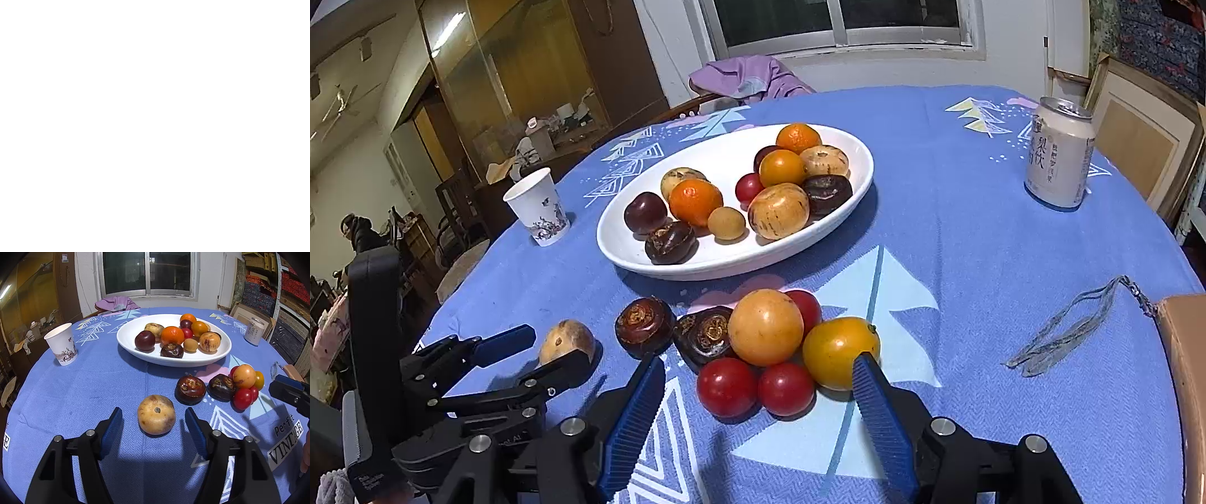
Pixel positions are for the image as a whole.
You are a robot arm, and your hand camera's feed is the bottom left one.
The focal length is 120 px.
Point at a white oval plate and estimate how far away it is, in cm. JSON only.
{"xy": [132, 333], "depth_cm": 27.6}
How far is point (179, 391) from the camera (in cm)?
15.0
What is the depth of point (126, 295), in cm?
114.7
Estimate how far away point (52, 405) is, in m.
0.14
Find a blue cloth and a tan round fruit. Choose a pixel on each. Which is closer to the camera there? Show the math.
Blue cloth: at (87, 387), depth ~ 17.5 cm
Tan round fruit: at (156, 414), depth ~ 11.5 cm
Compare the depths: 11.5 < 17.5
Closer: tan round fruit
